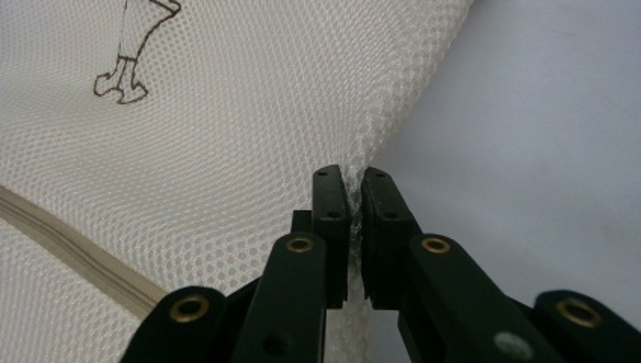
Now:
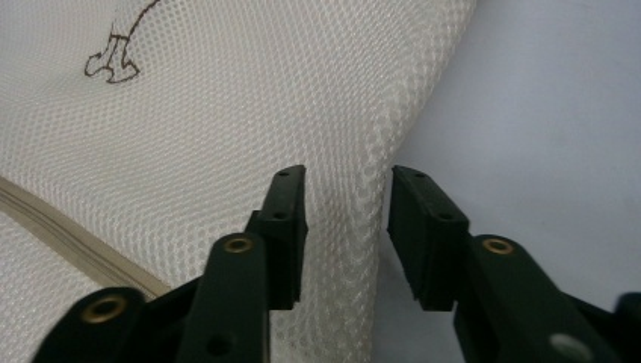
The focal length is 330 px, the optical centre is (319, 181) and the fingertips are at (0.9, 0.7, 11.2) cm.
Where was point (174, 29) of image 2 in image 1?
[179, 49]
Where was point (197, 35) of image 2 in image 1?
[200, 53]
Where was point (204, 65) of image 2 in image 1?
[209, 83]
